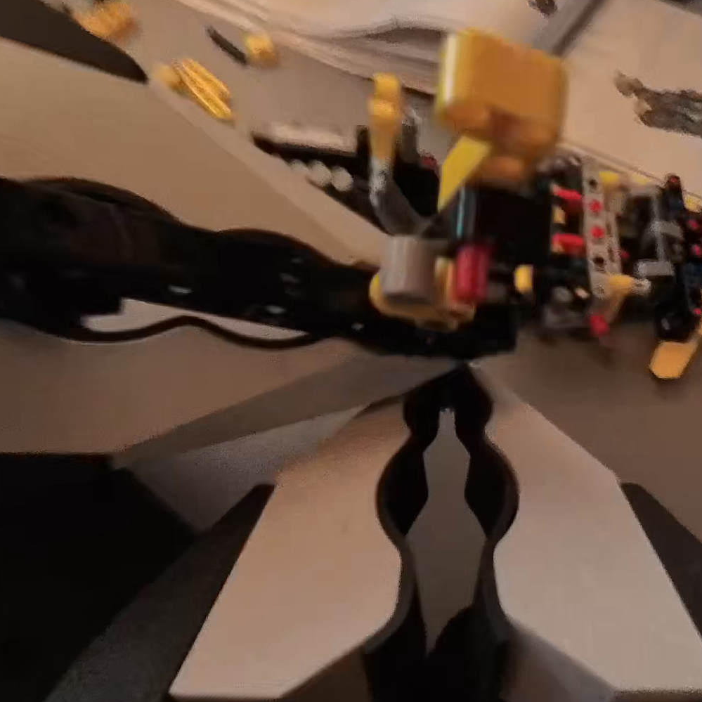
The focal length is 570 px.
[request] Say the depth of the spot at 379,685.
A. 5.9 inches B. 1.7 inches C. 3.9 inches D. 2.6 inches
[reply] D
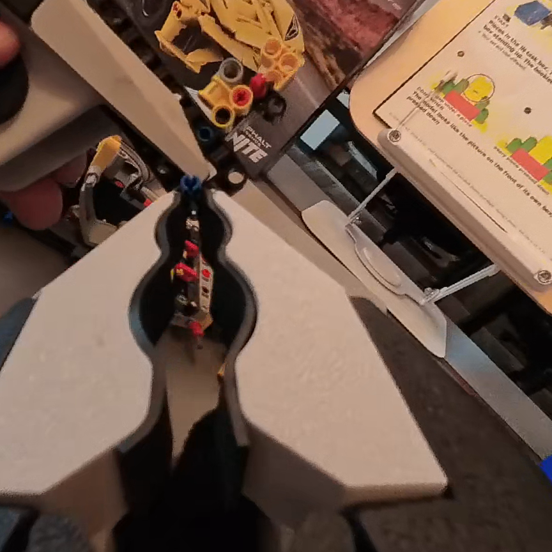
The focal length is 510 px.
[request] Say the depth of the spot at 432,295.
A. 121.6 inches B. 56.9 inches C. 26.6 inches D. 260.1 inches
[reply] C
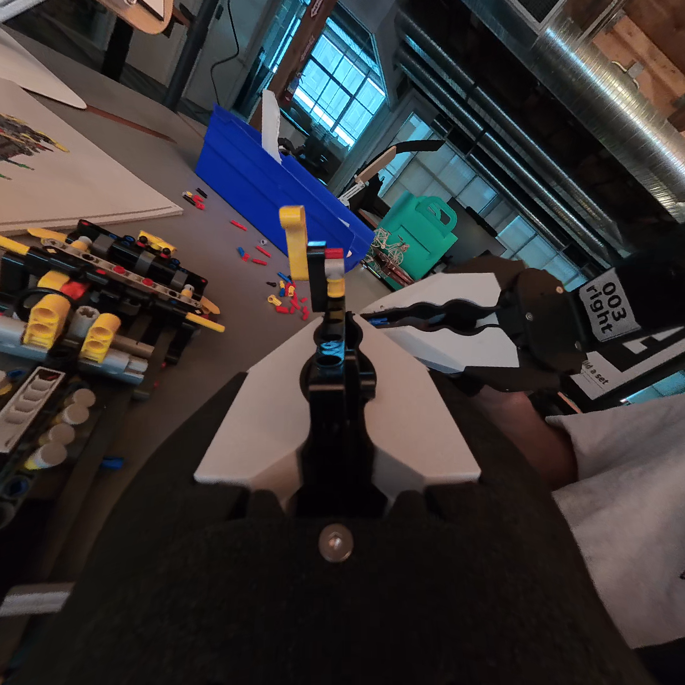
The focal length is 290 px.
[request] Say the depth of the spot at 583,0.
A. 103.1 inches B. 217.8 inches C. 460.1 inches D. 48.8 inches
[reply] A
